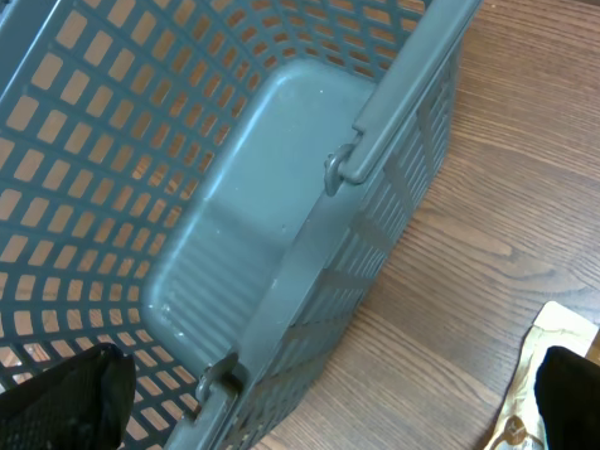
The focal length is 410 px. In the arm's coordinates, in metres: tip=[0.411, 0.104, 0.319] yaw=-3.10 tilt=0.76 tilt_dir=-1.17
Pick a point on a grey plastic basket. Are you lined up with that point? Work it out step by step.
Grey plastic basket: at (184, 153)
Going straight down, the gripper lands at: (427, 335)
Gap right in the image ≈ -0.238 m
Gap up in the image ≈ 0.185 m
Image right, in the arm's axes = (cos(yaw), sin(yaw)) = (cos(-3.10), sin(-3.10)) = (-0.999, -0.042)
Image up, in the arm's axes = (-sin(yaw), cos(yaw)) = (0.042, -0.999)
Move = gap right × image right + gap up × image up = -0.238 × (-0.999, -0.042) + 0.185 × (0.042, -0.999) = (0.246, -0.175) m
Goal = tip + move = (0.411, 0.104) + (0.246, -0.175) = (0.657, -0.071) m
Length of the move = √(0.246² + (-0.175)²) = 0.302 m
Lined up (within 0.02 m)? 0.302 ≥ 0.02, so no
